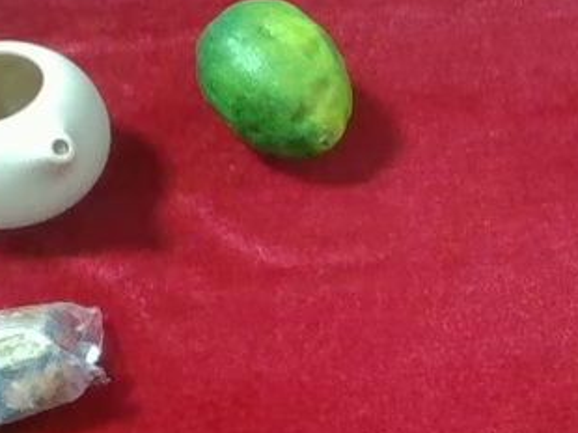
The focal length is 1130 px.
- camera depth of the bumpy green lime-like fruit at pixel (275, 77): 19.7 in
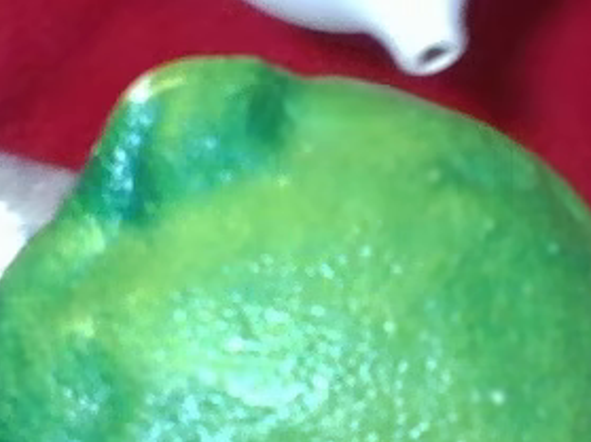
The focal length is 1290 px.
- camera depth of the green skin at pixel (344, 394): 3.5 in
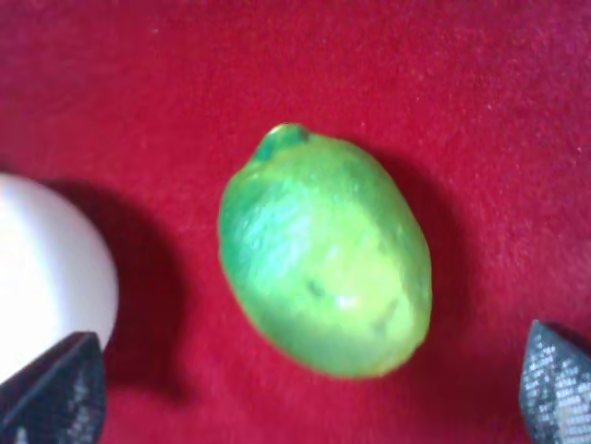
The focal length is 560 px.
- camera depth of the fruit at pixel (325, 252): 6.1 in
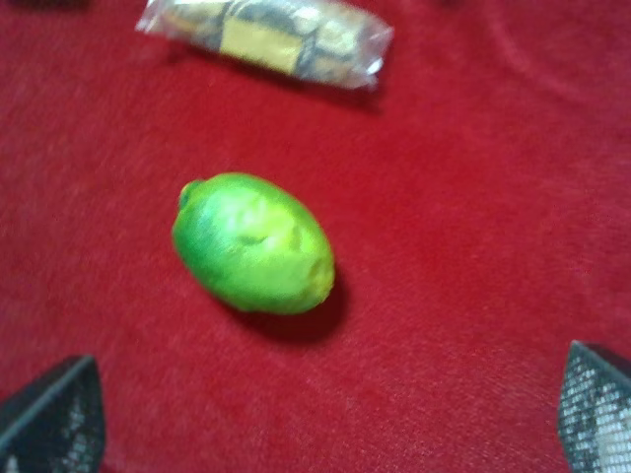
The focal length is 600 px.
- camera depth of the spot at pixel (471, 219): 13.8 in
